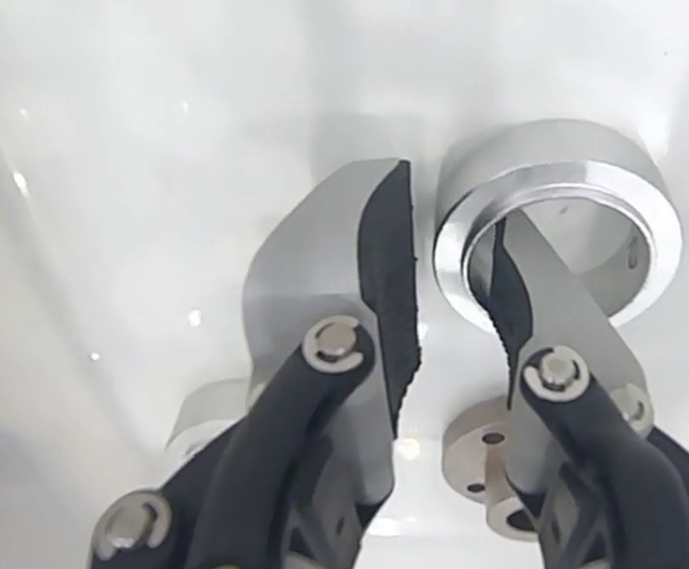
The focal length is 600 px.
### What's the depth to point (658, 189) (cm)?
10.1

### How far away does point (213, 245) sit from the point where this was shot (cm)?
13.9

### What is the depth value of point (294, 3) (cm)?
9.7

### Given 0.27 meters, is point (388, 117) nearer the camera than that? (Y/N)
Y

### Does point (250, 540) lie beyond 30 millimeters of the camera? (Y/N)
Y

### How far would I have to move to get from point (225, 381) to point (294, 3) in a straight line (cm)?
11.0

